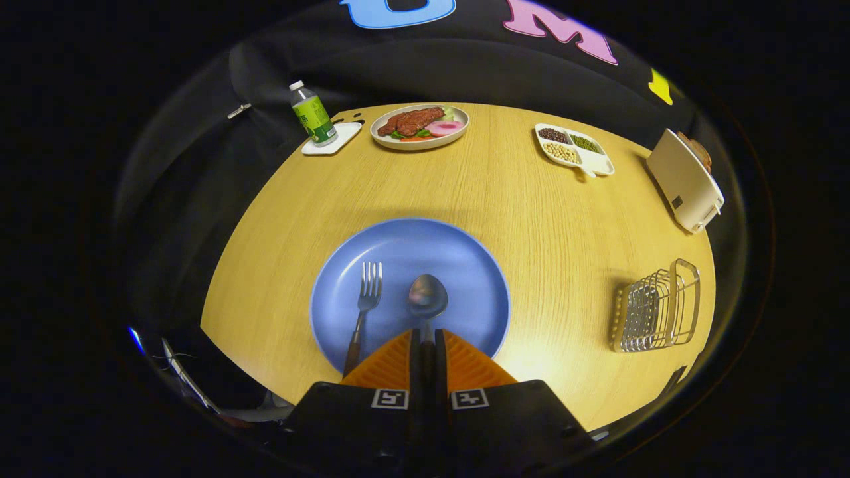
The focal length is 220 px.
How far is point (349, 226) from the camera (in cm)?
29.5
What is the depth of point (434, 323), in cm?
20.9
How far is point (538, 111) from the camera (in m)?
0.458
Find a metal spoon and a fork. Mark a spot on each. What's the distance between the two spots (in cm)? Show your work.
Metal spoon: at (426, 307), depth ≈ 20.9 cm
Fork: at (373, 269), depth ≈ 24.4 cm
Difference across the image ≈ 7.3 cm
Depth difference = 24.4 - 20.9 = 3.5 cm
Straight-line distance = √(difference across the image² + depth difference²) = √(7.3² + 3.5²) = 8.1 cm
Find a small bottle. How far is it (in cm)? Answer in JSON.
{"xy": [311, 113], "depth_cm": 32.9}
